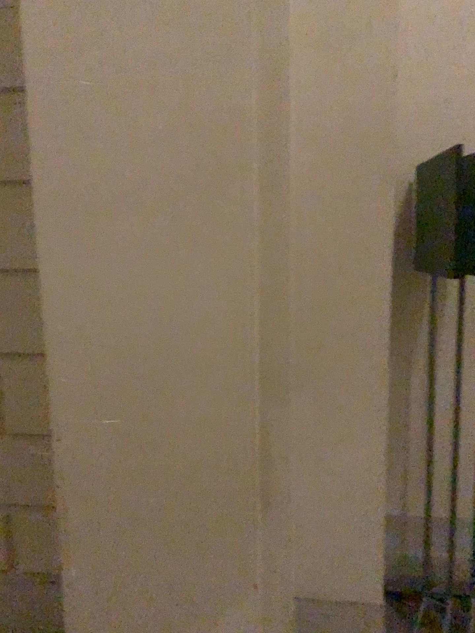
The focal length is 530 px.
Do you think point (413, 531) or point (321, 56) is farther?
point (413, 531)

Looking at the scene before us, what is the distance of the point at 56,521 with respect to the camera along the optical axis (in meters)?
1.86

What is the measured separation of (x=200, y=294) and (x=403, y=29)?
4.55 feet

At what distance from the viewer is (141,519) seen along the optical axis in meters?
1.45

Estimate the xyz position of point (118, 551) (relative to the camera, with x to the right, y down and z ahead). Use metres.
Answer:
(-0.33, 0.68, 1.47)

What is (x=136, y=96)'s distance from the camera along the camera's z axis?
128 cm

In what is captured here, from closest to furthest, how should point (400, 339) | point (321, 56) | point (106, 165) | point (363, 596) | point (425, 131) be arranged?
point (106, 165) → point (321, 56) → point (363, 596) → point (425, 131) → point (400, 339)

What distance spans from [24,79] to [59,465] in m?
1.04

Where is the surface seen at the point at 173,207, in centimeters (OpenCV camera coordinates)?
(-16, -25, 131)

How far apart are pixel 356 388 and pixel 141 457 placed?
700 mm

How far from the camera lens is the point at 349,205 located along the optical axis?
1590 millimetres

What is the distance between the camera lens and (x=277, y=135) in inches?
51.3

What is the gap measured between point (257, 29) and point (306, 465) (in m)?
1.20

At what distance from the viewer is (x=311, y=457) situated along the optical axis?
1.69 metres

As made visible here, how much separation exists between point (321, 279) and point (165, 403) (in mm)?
615

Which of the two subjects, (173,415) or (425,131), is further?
(425,131)

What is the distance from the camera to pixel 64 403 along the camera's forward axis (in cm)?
143

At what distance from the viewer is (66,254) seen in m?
1.37

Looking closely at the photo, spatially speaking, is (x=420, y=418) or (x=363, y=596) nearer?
(x=363, y=596)

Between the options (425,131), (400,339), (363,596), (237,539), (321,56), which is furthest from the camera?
(400,339)

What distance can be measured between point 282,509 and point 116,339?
2.12 ft

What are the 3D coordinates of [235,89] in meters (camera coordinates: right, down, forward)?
(0.00, -0.53, 1.25)

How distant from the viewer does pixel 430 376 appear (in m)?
2.17
